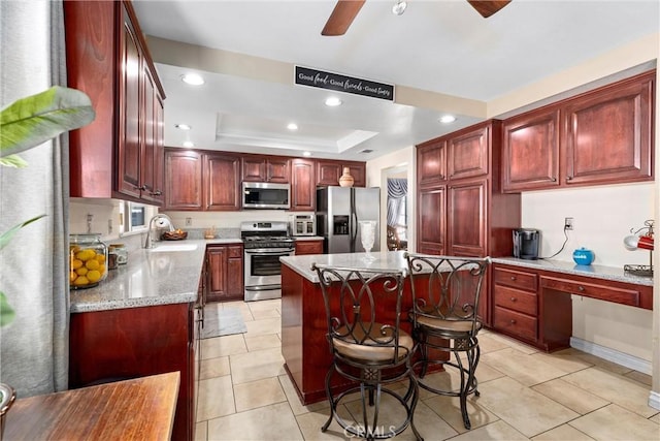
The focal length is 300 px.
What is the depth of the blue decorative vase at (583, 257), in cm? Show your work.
Opposite edges: (572, 256), (595, 256)
True size ~ 20.3 cm
Apparent size = 595 - 572 = 23 px
Distance = focal length * true size / apparent size = 300 * 20.3 / 23 = 264.8 cm
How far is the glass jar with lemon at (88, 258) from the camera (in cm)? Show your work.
Opposite edges: (88, 234), (88, 288)
True size ~ 25.9 cm
Apparent size = 288 - 234 = 54 px
Distance = focal length * true size / apparent size = 300 * 25.9 / 54 = 143.9 cm
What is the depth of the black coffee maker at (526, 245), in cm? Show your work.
Opposite edges: (526, 228), (526, 259)
True size ~ 32.9 cm
Apparent size = 259 - 228 = 31 px
Distance = focal length * true size / apparent size = 300 * 32.9 / 31 = 318.4 cm
